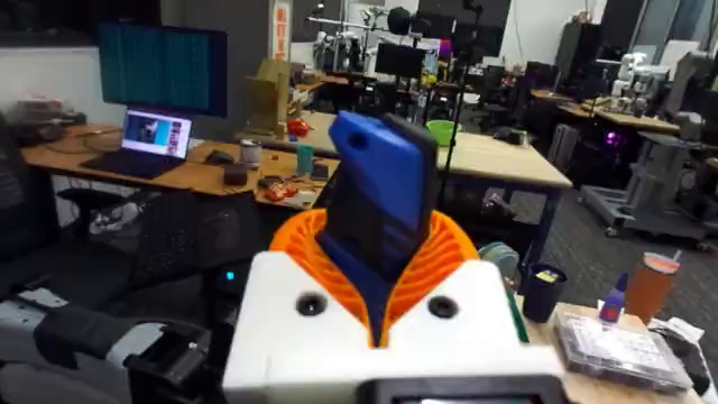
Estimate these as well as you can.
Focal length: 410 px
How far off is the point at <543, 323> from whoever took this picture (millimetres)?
837 millimetres
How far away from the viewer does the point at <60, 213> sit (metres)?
2.395 metres
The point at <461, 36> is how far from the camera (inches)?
218.5 inches
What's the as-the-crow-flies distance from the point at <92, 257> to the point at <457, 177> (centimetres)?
175.1 centimetres
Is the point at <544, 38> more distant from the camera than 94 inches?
Yep
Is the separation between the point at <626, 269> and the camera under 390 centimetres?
Yep
